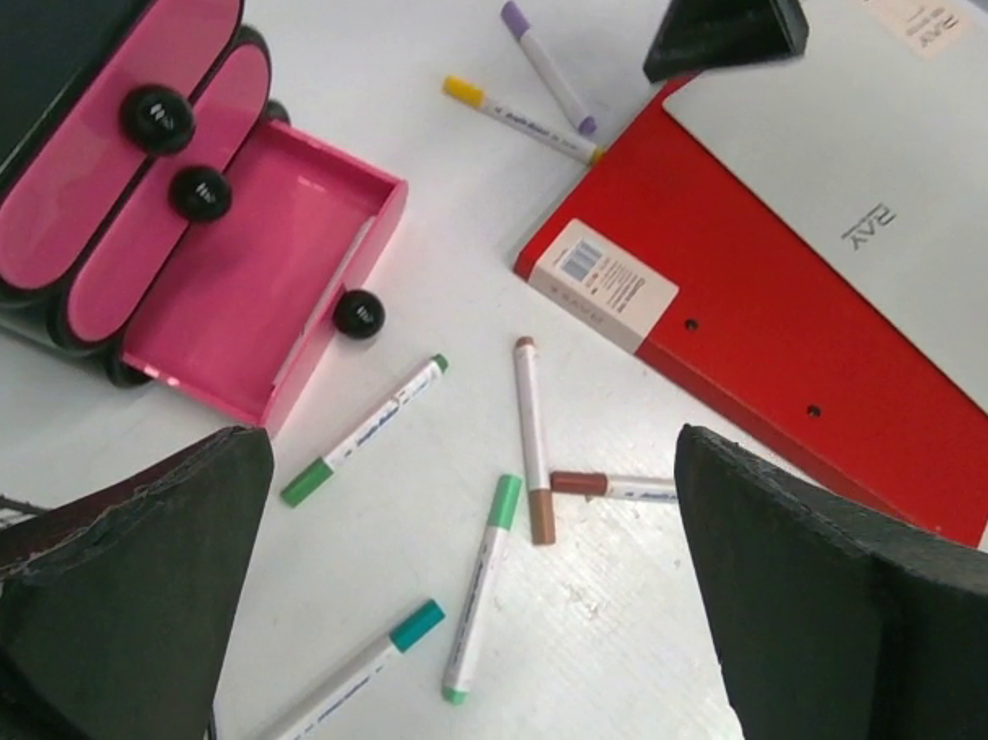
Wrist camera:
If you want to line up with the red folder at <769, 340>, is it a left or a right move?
right

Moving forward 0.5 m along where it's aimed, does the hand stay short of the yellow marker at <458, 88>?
no

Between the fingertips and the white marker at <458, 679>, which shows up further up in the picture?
the fingertips

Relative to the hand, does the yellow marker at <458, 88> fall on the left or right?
left

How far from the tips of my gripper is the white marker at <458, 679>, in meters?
0.26 m

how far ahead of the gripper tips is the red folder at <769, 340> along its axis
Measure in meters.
0.20 m

